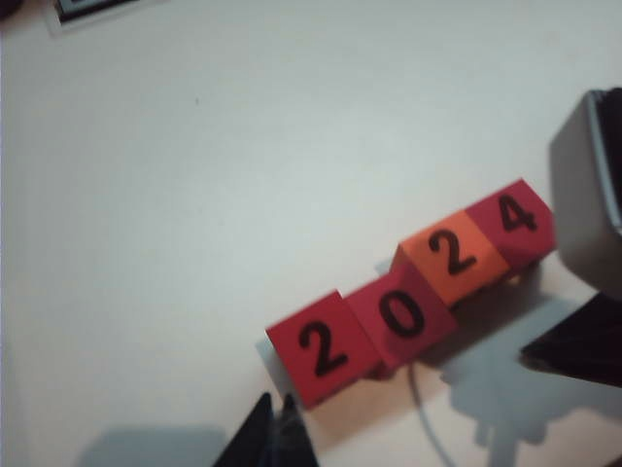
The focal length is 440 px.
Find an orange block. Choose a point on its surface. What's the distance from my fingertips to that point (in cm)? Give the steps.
Where the fingertips would meet: pixel (276, 411), depth ≈ 9.5 cm
Orange block: pixel (452, 253), depth ≈ 28.1 cm
Forward = object depth − fingertip depth = 28.1 − 9.5 = 18.6 cm
Right of the fingertips ≈ 9.4 cm
Down from the fingertips ≈ -2.6 cm
Total distance = √(forward² + right² + down²) = √(18.6² + 9.4² + (-2.6)²) = 21.0 cm
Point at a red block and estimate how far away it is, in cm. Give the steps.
Location: (325, 349)
Edge pixels: (302, 310), (344, 386)
Apparent size = √((344 − 302)² + (386 − 310)²) = 87 px
True size ≈ 5.0 cm
Depth = focal length × true size / apparent size = 440 × 5.0 / 87 = 25.3 cm
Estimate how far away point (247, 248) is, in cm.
34.2
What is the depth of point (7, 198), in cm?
36.7
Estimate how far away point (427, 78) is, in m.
0.417
